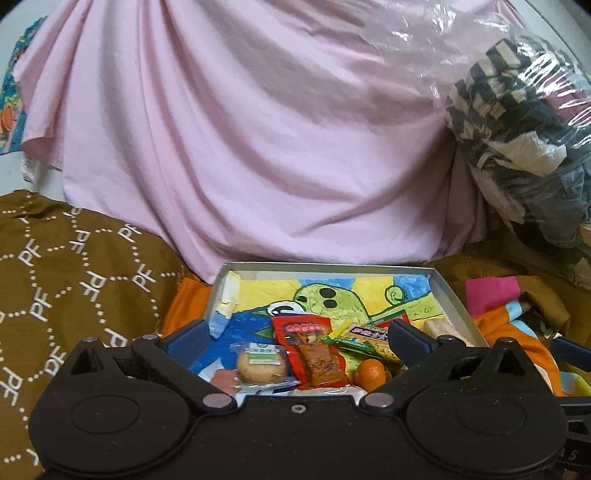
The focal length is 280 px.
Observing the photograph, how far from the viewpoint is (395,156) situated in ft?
1.513

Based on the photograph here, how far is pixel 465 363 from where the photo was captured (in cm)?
7.9

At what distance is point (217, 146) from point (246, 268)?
202 millimetres

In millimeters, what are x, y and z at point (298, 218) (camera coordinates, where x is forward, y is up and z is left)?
(440, 58, 0)

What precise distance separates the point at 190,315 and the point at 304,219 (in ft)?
0.752

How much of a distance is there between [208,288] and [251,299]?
70 mm

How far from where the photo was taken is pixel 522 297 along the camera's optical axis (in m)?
0.297

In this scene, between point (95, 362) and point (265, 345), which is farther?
point (265, 345)

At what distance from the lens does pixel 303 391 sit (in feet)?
0.800

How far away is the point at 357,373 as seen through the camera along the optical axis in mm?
260

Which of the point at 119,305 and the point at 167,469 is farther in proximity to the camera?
the point at 119,305

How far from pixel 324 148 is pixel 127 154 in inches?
12.70

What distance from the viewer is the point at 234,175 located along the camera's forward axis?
414 millimetres

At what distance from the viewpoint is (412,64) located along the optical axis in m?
0.405

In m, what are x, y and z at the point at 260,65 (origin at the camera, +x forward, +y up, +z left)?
(0.377, 0.314, 0.063)

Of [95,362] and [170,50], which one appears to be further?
[170,50]

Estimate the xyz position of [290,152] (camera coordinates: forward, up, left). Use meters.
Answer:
(0.425, 0.165, 0.012)

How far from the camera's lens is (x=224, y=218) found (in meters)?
0.403

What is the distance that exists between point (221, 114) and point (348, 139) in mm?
221

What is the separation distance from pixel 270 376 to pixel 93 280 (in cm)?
21.7

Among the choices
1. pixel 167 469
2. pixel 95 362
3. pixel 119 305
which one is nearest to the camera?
pixel 167 469

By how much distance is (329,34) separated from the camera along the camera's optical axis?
1.311 ft

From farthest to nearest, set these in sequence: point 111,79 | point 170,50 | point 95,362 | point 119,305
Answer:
point 170,50 > point 111,79 > point 119,305 > point 95,362
